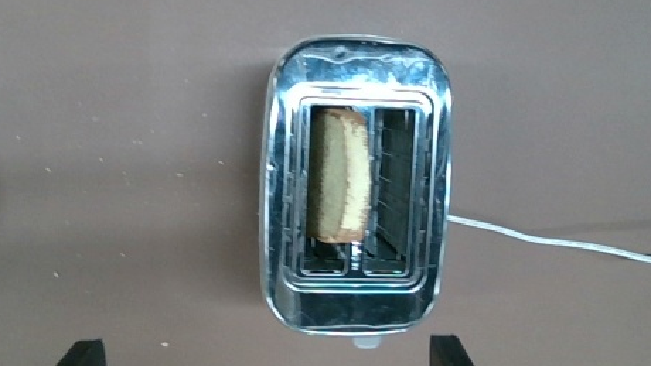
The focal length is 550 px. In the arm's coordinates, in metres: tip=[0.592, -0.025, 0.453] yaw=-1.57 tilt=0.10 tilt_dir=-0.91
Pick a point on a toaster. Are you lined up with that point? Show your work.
Toaster: pixel (358, 294)
Where the gripper would land: (262, 203)
Error right in the picture ≈ 0.077 m
Error up in the picture ≈ -0.076 m
Picture right, in the arm's axes = (cos(yaw), sin(yaw)) = (cos(-1.57), sin(-1.57)) = (0.001, -1.000)
Picture up, in the arm's axes = (-sin(yaw), cos(yaw)) = (1.000, 0.001)
Move = error right × picture right + error up × picture up = 0.077 × (0.001, -1.000) + (-0.076) × (1.000, 0.001) = (-0.076, -0.077) m
Goal = tip + move = (0.592, -0.025) + (-0.076, -0.077) = (0.516, -0.102) m
Length of the move = √((-0.076)² + (-0.077)²) = 0.108 m
Lined up (within 0.02 m)? 0.108 ≥ 0.02, so no
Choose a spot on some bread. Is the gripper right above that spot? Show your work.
Bread: pixel (341, 177)
Where the gripper would land: (262, 203)
Error right in the picture ≈ 0.062 m
Error up in the picture ≈ 0.021 m
Picture right, in the arm's axes = (cos(yaw), sin(yaw)) = (cos(-1.57), sin(-1.57)) = (0.001, -1.000)
Picture up, in the arm's axes = (-sin(yaw), cos(yaw)) = (1.000, 0.001)
Move = error right × picture right + error up × picture up = 0.062 × (0.001, -1.000) + 0.021 × (1.000, 0.001) = (0.021, -0.062) m
Goal = tip + move = (0.592, -0.025) + (0.021, -0.062) = (0.613, -0.087) m
Length of the move = √(0.021² + (-0.062)²) = 0.065 m
Lined up (within 0.02 m)? 0.065 ≥ 0.02, so no
